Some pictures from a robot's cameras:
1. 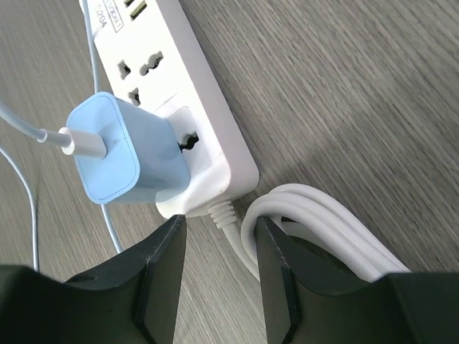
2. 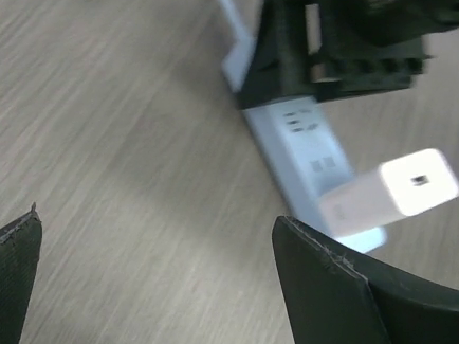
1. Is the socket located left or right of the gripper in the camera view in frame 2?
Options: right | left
right
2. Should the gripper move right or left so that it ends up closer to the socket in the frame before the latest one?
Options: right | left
left
